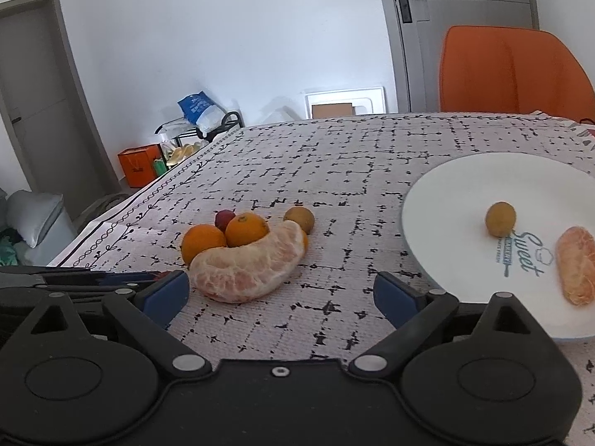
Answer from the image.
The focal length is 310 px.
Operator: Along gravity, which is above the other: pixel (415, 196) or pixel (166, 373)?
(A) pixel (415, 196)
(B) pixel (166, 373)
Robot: (B)
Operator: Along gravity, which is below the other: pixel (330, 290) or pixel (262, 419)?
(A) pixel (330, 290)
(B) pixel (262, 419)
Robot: (A)
